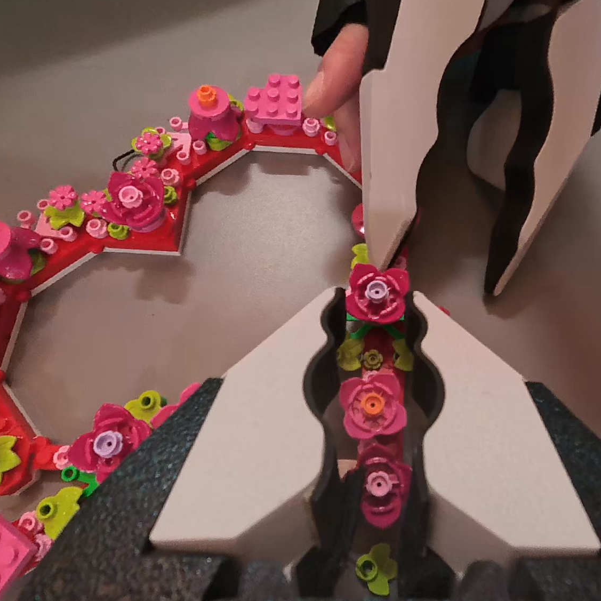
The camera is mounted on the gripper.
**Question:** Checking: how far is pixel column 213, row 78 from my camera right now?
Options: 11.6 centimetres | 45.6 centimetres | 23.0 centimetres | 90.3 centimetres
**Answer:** 23.0 centimetres

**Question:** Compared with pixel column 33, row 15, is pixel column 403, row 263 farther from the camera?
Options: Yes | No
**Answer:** No

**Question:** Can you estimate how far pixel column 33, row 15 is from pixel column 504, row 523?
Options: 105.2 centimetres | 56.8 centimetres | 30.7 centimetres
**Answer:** 30.7 centimetres

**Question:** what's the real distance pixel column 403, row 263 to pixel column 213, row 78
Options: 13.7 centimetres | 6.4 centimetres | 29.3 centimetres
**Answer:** 13.7 centimetres

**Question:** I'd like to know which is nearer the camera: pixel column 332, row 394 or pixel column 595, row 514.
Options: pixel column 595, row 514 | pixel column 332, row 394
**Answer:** pixel column 595, row 514

